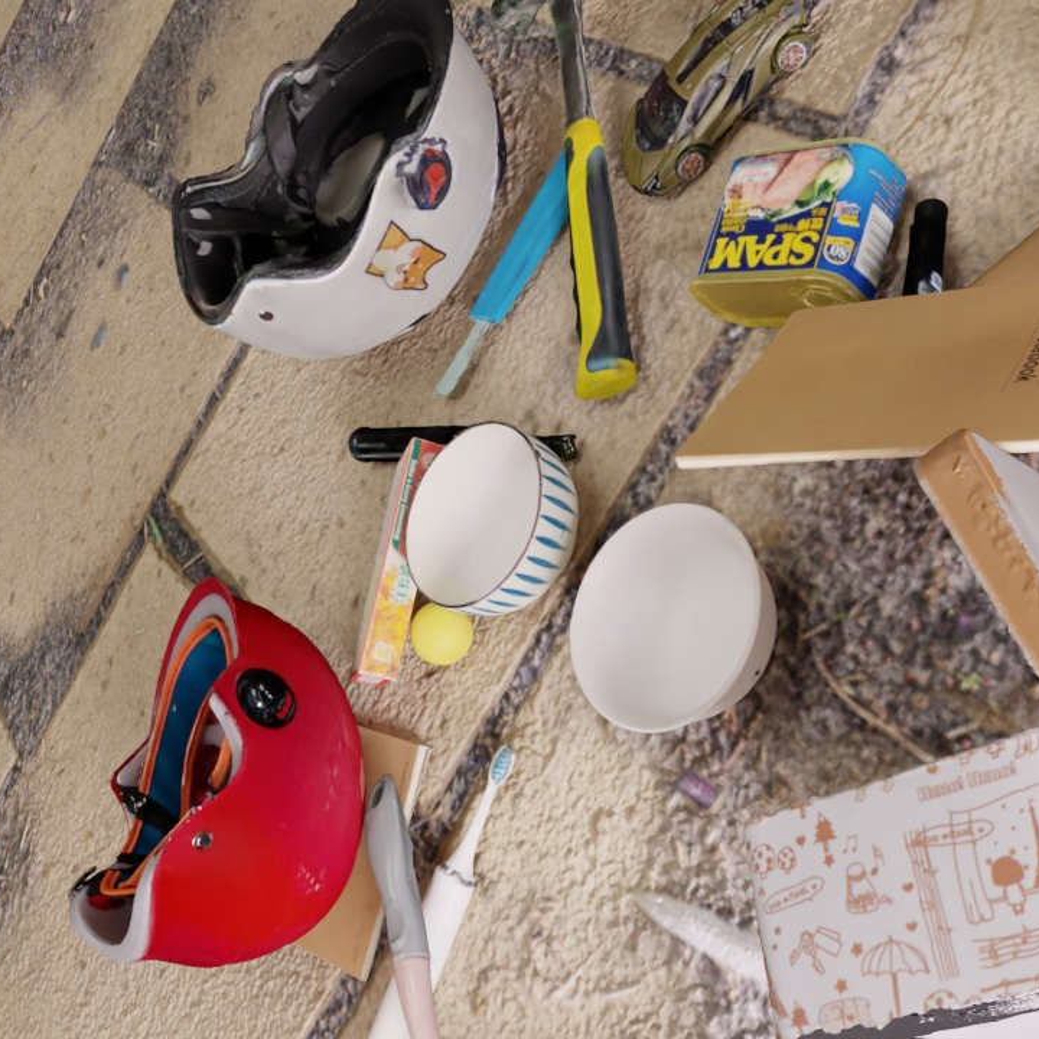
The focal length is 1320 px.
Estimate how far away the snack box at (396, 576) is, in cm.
87.0
